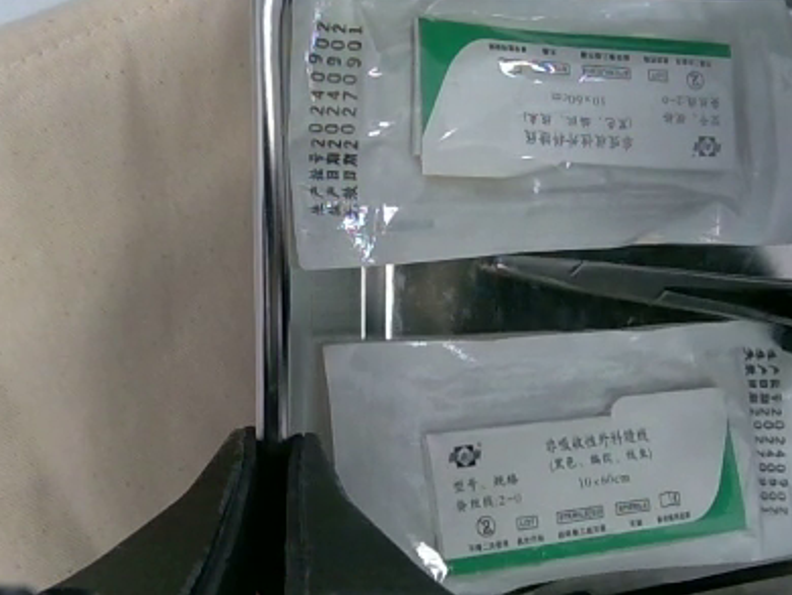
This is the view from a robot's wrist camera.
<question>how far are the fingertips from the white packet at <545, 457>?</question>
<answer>~6.9 centimetres</answer>
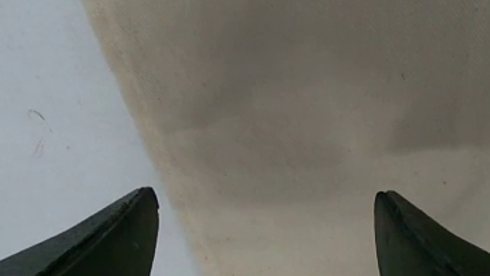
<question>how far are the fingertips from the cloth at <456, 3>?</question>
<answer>~7.0 centimetres</answer>
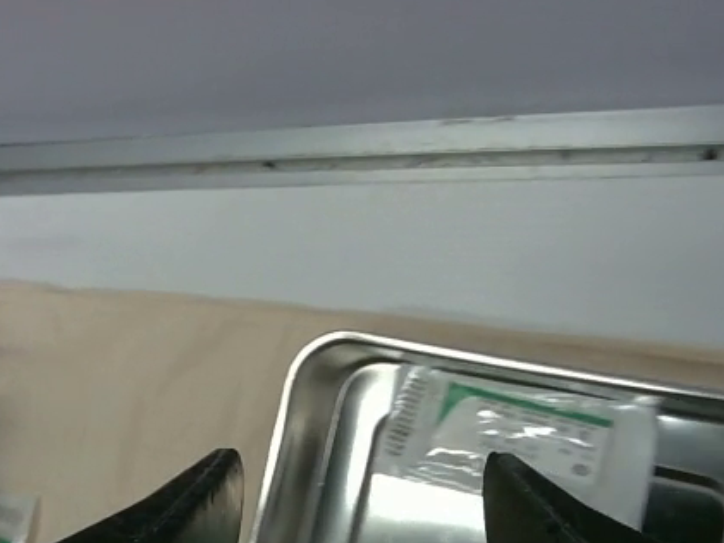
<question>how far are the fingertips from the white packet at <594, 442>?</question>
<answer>~18.1 centimetres</answer>
